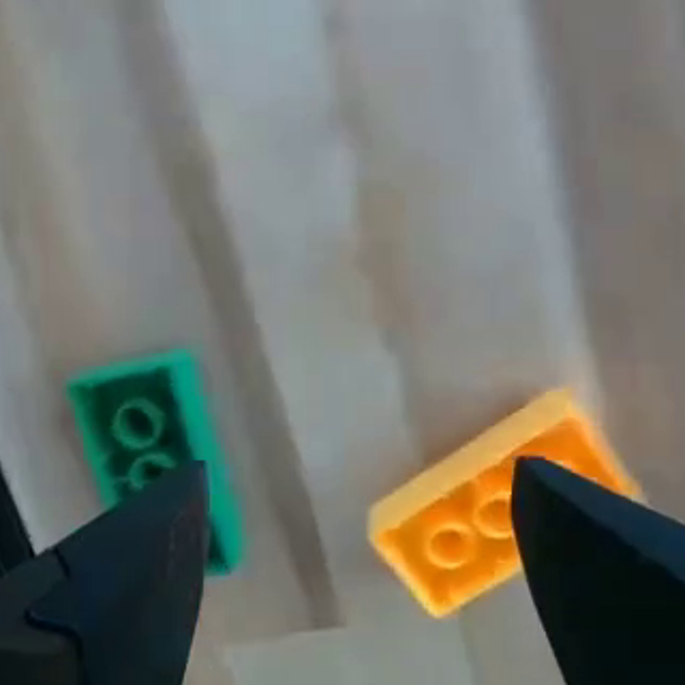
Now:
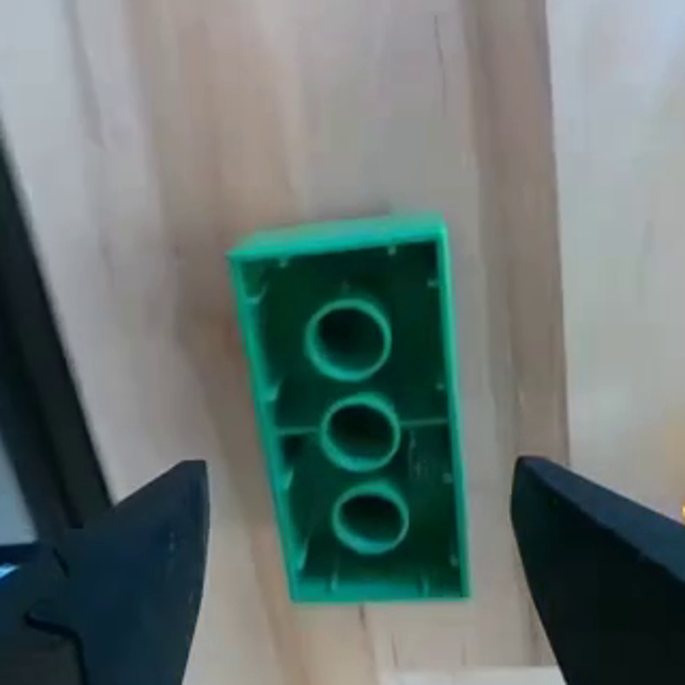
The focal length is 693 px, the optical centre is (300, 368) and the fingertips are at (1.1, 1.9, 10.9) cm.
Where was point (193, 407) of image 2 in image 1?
[74, 478]
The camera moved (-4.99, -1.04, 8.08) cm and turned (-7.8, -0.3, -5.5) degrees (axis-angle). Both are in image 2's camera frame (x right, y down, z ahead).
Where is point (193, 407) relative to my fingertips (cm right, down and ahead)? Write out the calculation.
In image 1: (74, 478)
Lens distortion: small
With the camera's turn undone = (74, 478) rotated by (7.8, 0.3, 5.5) degrees = (75, 361)
Disparity in x = 75 - 193 = -118 px
Pixels from centre = 75 - 300 = -225 px
Depth = (focal length * move right - pixels from centre * move ahead) / disparity = (693 * (-4.99) - (-225) * 8.08) / (-118) = (-3458.07 - (-1818)) / (-118) = -1640.07 / (-118) = 13.9 cm
Right of the camera = (x - centre x) * depth / focal length = (193 - 300) * 13.9 / 693 = -2.1 cm
Down from the camera = (y - centre y) * depth / focal length = (407 - 368) * 13.9 / 693 = 0.8 cm
Offset = (right, down, depth) - fingertips = (-2.1, 0.8, 13.9) - (1.1, 1.9, 10.9) = (-3.2, -1.1, 3.0) cm
Between the fingers? no
